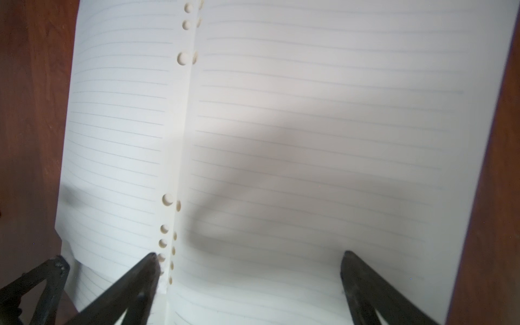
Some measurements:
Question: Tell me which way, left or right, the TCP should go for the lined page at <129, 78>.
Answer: left

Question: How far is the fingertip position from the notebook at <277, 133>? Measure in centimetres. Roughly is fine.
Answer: 7 cm

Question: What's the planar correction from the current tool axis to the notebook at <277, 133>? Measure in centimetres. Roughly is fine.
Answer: 1 cm to the right, 5 cm up

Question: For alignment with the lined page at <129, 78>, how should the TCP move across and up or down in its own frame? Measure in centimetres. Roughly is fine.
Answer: 9 cm to the left, 8 cm up

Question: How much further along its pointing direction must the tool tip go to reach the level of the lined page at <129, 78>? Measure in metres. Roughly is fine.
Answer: 0.08 m

